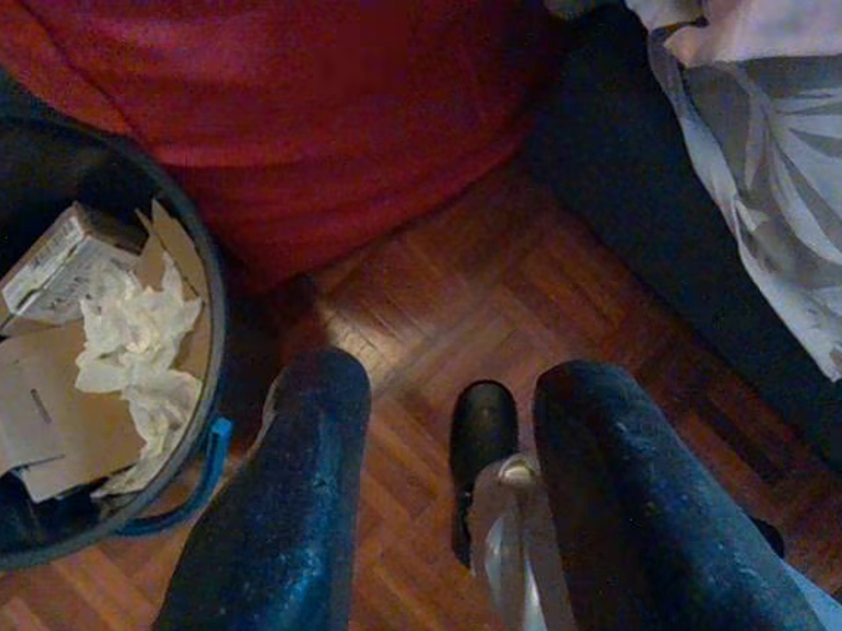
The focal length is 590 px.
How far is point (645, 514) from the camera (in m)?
0.06
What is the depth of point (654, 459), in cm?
6.8
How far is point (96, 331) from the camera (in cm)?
53.5
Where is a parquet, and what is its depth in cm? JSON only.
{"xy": [497, 287], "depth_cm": 64.8}
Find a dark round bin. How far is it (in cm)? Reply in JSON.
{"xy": [11, 169], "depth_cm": 44.7}
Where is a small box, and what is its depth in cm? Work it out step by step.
Position in the image: (40, 294)
Edge pixels: (3, 335), (117, 220)
Size in the image = √((117 - 3)² + (335 - 220)²) = 162 px
Real size ≈ 14.1 cm
Distance = focal length · real size / size in the image = 590 · 14.1 / 162 = 51.4 cm
